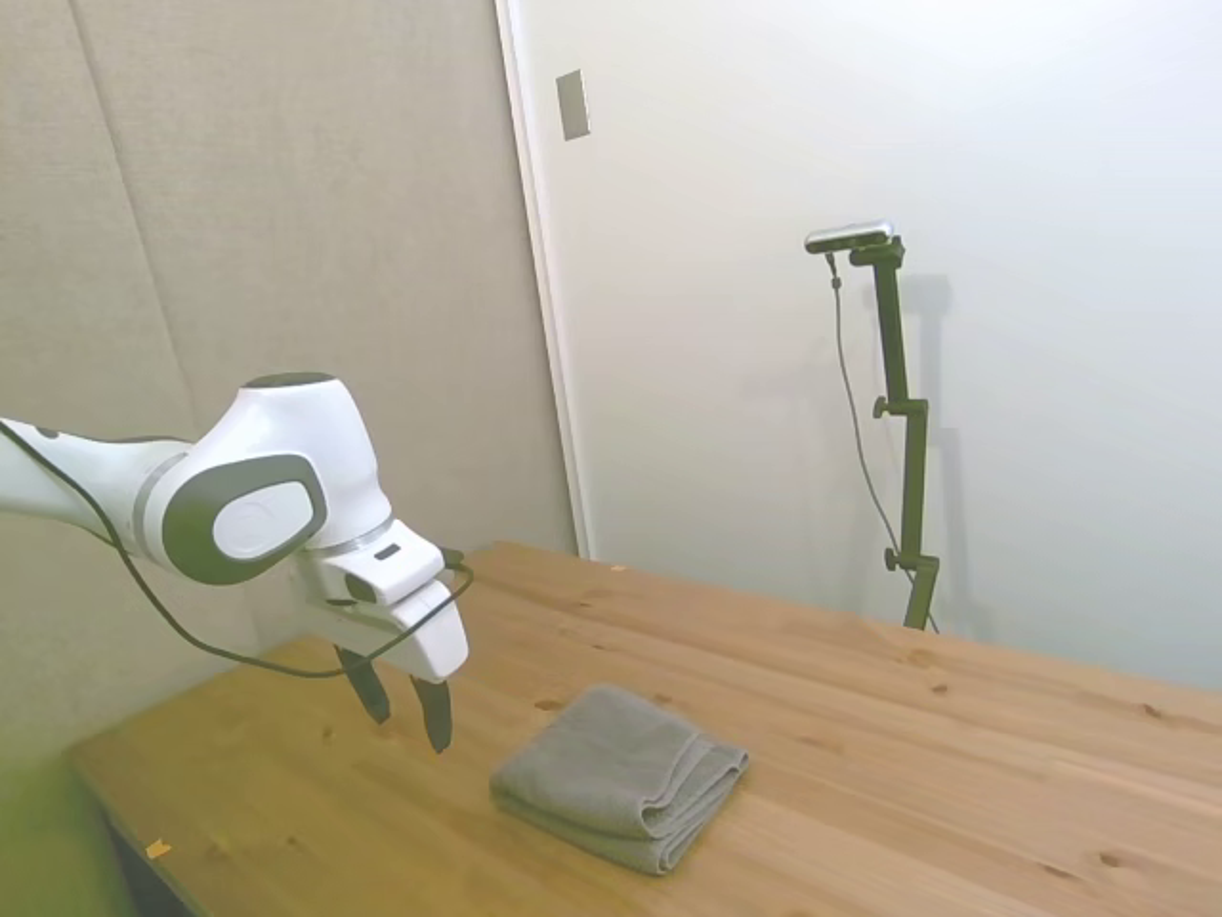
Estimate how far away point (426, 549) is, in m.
0.61
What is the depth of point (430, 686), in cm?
64.5
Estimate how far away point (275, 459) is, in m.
0.54
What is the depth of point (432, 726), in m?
0.66
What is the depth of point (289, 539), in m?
0.54
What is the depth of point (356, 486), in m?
0.59
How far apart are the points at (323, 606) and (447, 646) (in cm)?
14.9
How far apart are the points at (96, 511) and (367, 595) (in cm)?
20.4
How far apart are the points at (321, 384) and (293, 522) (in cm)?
10.8
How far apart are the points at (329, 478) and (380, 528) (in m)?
0.06
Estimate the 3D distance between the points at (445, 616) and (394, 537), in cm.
7.9
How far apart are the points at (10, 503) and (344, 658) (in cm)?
29.7
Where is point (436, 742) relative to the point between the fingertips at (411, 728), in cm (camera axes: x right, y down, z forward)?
3.2, -0.2, -3.9
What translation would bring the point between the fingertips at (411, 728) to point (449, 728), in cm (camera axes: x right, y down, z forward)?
4.2, -1.0, -2.7
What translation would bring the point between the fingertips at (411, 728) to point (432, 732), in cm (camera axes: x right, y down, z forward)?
3.1, -1.3, -4.6
